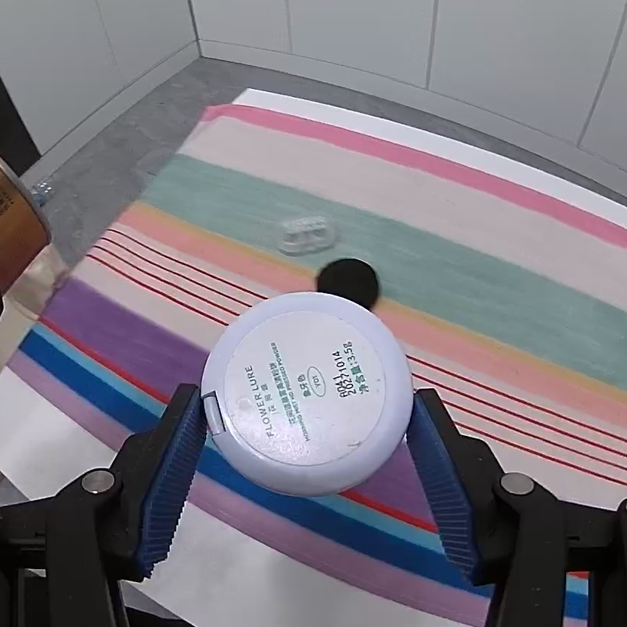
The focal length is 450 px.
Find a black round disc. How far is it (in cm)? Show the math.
Pixel: (354, 280)
Opposite edges: (322, 269), (378, 289)
Span in pixels = √((378 - 322)² + (289 - 269)²) = 59 px
Physical span ≈ 5.2 cm
Depth = focal length · physical span / span in pixels = 450 · 5.2 / 59 = 39.7 cm
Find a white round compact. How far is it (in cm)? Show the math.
Pixel: (305, 381)
Opposite edges: (234, 321), (379, 467)
Span in pixels = √((379 - 234)² + (467 - 321)²) = 206 px
Physical span ≈ 5.6 cm
Depth = focal length · physical span / span in pixels = 450 · 5.6 / 206 = 12.2 cm
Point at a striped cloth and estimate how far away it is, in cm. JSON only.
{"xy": [523, 306], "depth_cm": 36.0}
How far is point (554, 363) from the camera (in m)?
0.327
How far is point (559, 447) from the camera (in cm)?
28.8
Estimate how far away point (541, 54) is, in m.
0.896
